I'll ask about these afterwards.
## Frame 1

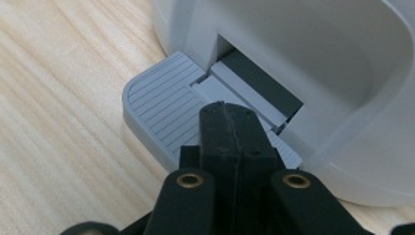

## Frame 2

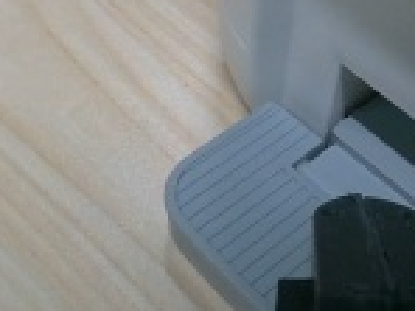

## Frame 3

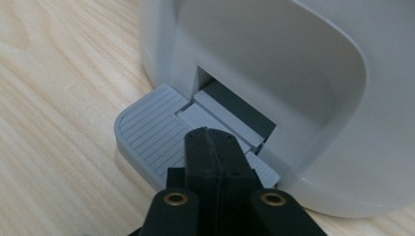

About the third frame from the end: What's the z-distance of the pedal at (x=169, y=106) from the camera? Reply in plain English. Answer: The depth is 12.0 centimeters.
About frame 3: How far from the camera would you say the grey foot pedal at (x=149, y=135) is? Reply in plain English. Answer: Approximately 11.9 centimeters.
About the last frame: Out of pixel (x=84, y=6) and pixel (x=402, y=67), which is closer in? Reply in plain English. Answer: That would be pixel (x=402, y=67).
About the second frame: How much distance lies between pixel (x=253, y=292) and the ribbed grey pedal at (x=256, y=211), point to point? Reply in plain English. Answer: Roughly 1.8 centimeters.
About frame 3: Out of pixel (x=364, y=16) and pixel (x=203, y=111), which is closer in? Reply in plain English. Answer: Pixel (x=364, y=16), by the look of it.
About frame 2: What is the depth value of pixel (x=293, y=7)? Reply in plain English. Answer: It's 12.3 centimeters away.
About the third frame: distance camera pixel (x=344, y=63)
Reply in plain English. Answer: 7.7 centimeters.
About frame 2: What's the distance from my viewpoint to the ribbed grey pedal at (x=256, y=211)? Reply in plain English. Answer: Around 12.1 centimeters.
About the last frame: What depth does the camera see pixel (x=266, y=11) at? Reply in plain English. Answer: Looks like 8.3 centimeters.
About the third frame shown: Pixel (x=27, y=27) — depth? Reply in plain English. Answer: Its depth is about 16.5 centimeters.
